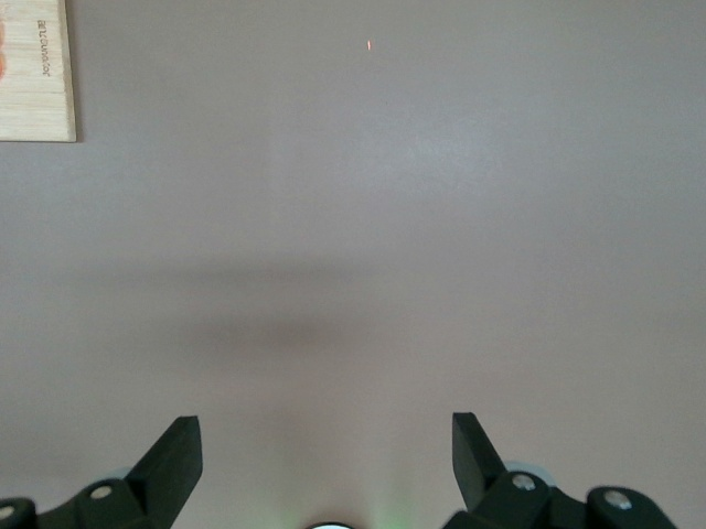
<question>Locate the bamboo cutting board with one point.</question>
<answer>x=36, y=68</answer>
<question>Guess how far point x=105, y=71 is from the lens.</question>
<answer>23.2 inches.</answer>
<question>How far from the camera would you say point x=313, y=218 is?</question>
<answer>24.4 inches.</answer>
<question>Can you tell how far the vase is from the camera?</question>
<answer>I can't tell, because I don't see any vase.</answer>
